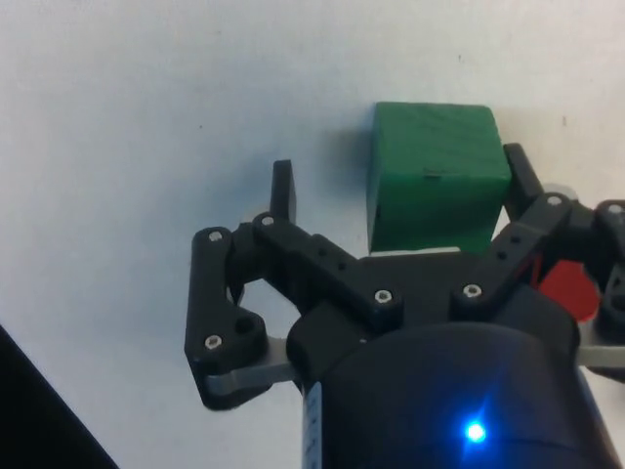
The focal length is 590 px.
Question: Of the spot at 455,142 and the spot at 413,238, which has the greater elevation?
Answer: the spot at 413,238

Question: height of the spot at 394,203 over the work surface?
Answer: around 54 mm

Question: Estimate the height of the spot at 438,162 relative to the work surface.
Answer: around 45 mm

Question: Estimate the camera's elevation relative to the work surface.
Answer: around 223 mm

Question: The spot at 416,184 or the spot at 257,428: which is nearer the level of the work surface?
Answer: the spot at 257,428

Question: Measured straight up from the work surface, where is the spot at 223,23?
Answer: around 0 mm

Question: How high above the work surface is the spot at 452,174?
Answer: around 52 mm

